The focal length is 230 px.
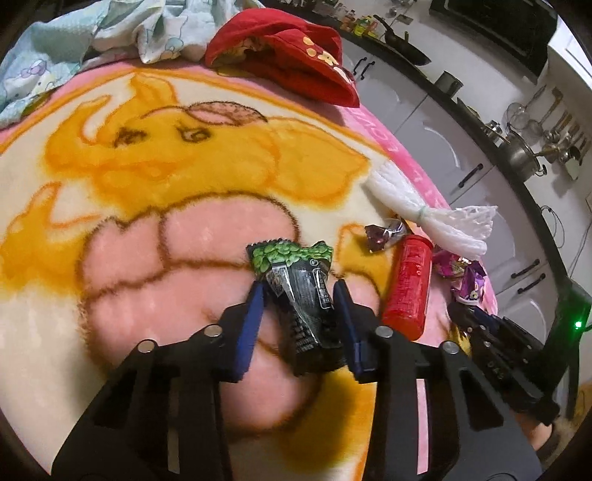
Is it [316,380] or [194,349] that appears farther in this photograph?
[316,380]

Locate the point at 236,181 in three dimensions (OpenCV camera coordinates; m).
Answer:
(-0.041, -0.038, 0.152)

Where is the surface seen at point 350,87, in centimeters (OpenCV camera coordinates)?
(7.0, -18.9, 24.3)

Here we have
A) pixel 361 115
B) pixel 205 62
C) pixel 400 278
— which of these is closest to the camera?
pixel 400 278

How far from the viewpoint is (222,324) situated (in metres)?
0.08

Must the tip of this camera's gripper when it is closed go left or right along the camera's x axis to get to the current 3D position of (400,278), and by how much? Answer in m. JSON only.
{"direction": "right", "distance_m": 0.076}

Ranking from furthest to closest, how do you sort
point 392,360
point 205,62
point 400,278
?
point 205,62 > point 400,278 > point 392,360

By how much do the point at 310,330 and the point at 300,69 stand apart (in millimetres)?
318

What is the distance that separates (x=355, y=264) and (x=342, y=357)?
77 millimetres

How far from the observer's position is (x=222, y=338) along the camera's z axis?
0.241 ft

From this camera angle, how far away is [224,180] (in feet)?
0.48

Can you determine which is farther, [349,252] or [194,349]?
[349,252]

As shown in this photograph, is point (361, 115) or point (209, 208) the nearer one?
point (209, 208)

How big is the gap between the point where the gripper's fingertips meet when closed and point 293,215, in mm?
56

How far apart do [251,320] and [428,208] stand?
0.17 metres

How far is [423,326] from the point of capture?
12.7 cm

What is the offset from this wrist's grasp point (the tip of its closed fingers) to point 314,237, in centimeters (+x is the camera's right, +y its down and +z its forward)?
(1.3, -3.3, 2.6)

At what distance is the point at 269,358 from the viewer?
0.332 ft

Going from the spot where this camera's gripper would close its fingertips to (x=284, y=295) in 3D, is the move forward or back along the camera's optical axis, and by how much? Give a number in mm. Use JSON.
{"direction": "back", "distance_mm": 23}

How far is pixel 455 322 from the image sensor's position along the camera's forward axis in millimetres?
176

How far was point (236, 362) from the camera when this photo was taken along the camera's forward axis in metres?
0.06

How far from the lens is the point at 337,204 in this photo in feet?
0.62

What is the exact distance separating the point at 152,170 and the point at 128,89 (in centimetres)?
14.0

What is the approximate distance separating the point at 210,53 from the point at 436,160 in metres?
0.83

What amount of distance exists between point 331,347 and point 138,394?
0.08 metres

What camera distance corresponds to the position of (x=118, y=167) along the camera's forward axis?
0.11 metres

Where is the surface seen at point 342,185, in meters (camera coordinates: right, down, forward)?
(0.044, -0.047, 0.208)
